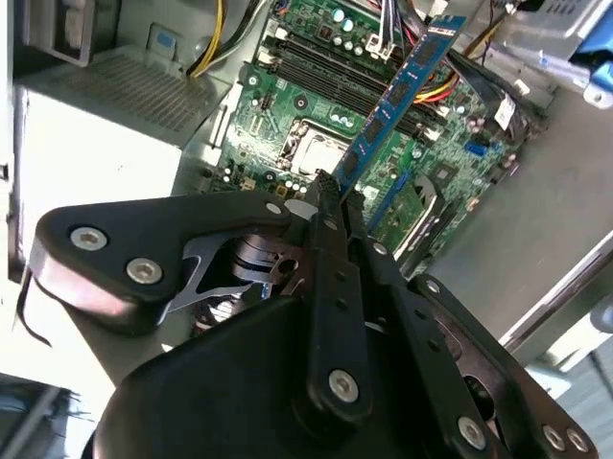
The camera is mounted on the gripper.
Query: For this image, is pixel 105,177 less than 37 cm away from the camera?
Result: Yes
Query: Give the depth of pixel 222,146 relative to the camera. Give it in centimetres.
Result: 34.8 cm
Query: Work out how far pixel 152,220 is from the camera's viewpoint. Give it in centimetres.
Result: 8.5 cm
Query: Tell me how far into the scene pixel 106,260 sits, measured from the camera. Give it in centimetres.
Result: 6.9 cm
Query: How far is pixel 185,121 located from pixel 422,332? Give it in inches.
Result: 7.6 in
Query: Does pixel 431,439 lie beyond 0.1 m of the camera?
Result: No
